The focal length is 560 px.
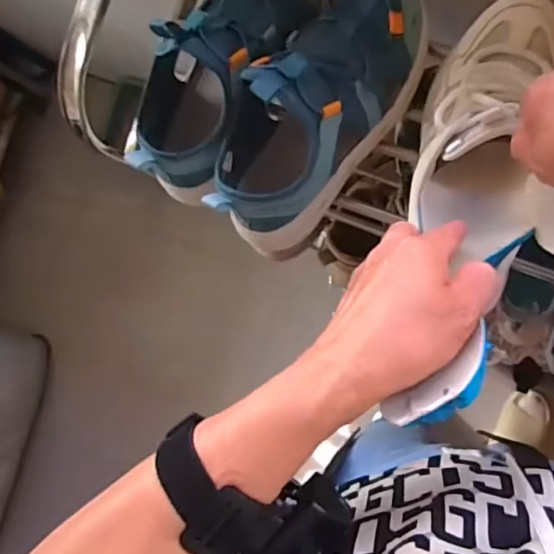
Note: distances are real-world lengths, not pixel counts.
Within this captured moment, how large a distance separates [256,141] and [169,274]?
110.4 centimetres

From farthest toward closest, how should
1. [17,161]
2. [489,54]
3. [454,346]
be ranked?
[17,161], [489,54], [454,346]

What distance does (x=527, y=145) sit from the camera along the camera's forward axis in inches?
12.87

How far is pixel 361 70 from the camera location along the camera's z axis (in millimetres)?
464

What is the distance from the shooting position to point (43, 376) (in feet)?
4.965

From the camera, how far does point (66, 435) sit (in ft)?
5.085

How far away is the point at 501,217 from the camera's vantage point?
1.279ft

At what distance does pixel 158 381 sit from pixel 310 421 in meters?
1.382

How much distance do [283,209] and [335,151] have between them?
65 millimetres

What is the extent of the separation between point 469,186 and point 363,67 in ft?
0.430

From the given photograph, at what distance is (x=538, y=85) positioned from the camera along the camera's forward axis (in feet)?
1.007

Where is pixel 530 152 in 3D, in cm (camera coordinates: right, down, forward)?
(15.5, -7.5, 32.5)

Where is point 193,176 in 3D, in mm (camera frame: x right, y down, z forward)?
(-65, -85, 518)

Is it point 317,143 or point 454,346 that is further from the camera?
point 317,143

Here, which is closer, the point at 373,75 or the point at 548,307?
the point at 373,75

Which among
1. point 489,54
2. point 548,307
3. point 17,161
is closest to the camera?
point 489,54

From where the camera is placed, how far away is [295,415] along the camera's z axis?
0.857ft

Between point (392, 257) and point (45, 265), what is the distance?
143.0cm

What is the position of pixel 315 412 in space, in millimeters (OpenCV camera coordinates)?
(20, 64, 261)

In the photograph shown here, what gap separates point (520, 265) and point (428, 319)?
268mm

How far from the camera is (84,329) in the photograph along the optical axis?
5.115 feet

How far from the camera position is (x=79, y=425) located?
61.33 inches

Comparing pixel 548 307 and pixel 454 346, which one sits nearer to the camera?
pixel 454 346
